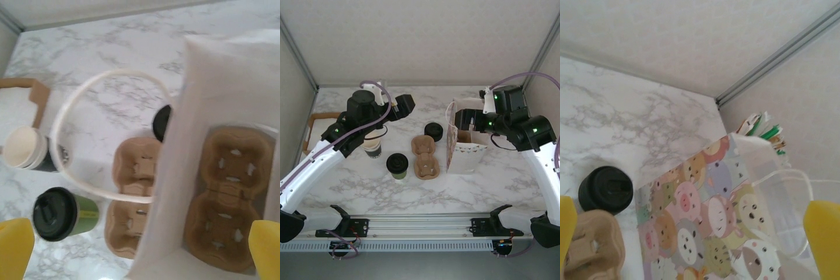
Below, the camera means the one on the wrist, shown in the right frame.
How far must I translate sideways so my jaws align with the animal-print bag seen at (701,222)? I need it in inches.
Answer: 0.6 in right
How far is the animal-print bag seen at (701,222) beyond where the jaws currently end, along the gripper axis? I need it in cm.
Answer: 15.5 cm
